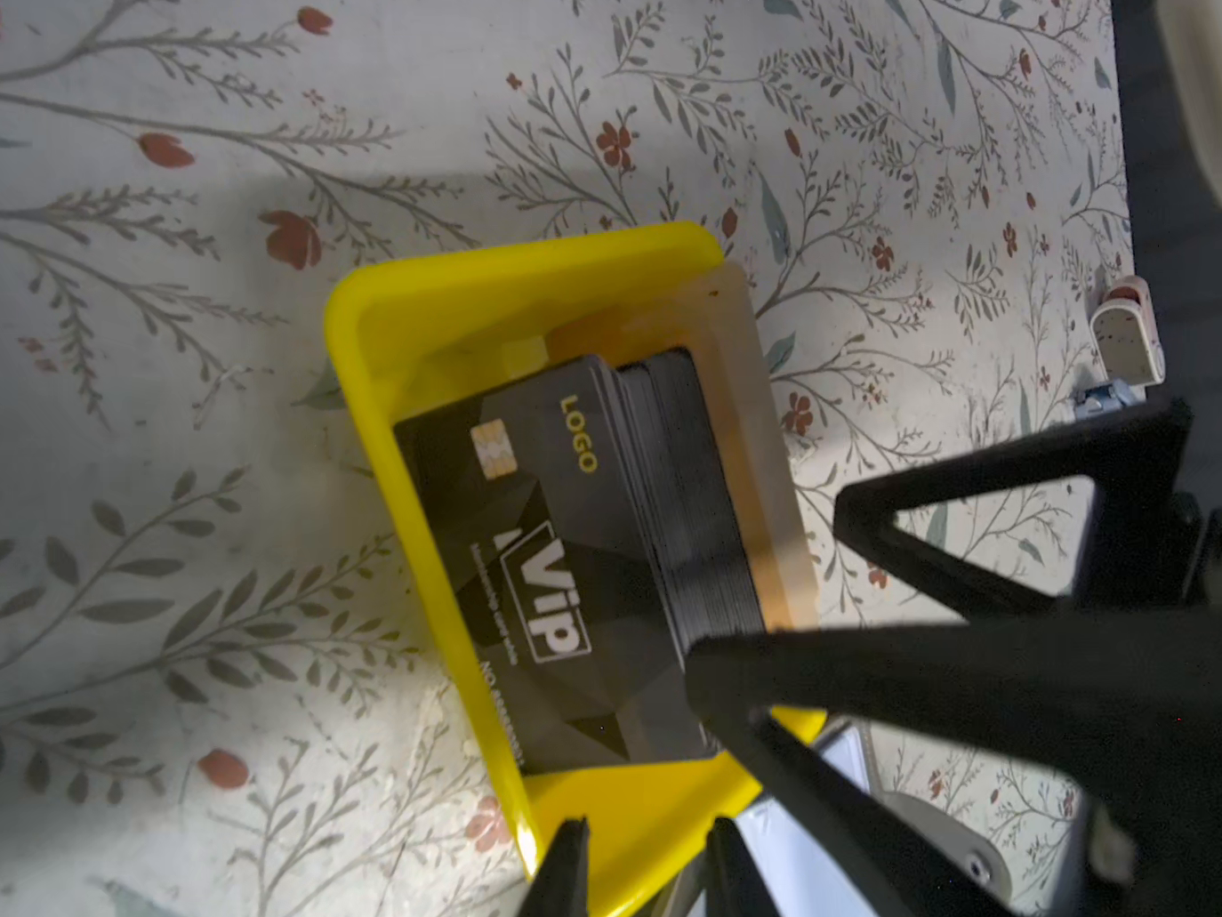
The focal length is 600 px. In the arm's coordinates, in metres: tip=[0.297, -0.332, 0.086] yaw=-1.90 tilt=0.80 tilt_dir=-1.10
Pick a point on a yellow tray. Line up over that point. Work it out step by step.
Yellow tray: pixel (433, 325)
Spot straight below the gripper: (473, 747)
Offset right in the picture ≈ -0.020 m
Offset up in the picture ≈ 0.090 m
Picture right, in the arm's axes = (cos(yaw), sin(yaw)) = (cos(-1.90), sin(-1.90)) = (-0.323, -0.946)
Picture up, in the arm's axes = (-sin(yaw), cos(yaw)) = (0.946, -0.323)
Move = offset right · picture right + offset up · picture up = -0.020 · (-0.323, -0.946) + 0.090 · (0.946, -0.323) = (0.092, -0.010) m
New position = tip + move = (0.297, -0.332) + (0.092, -0.010) = (0.389, -0.342) m
Distance to move = √(0.092² + (-0.010)²) = 0.093 m
Lined up before moving (within 0.02 m)? 0.093 ≥ 0.02, so no
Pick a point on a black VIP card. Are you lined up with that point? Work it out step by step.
Black VIP card: pixel (516, 462)
Spot straight below the gripper: (473, 747)
Offset right in the picture ≈ -0.005 m, ignoring height (the point only appears right of the landing spot because of the viewpoint)
Offset up in the picture ≈ 0.064 m
Picture right, in the arm's axes = (cos(yaw), sin(yaw)) = (cos(-1.90), sin(-1.90)) = (-0.323, -0.946)
Picture up, in the arm's axes = (-sin(yaw), cos(yaw)) = (0.946, -0.323)
Move = offset right · picture right + offset up · picture up = -0.005 · (-0.323, -0.946) + 0.064 · (0.946, -0.323) = (0.062, -0.016) m
New position = tip + move = (0.297, -0.332) + (0.062, -0.016) = (0.359, -0.348) m
Distance to move = √(0.062² + (-0.016)²) = 0.064 m
Lined up (within 0.02 m)? 0.064 ≥ 0.02, so no
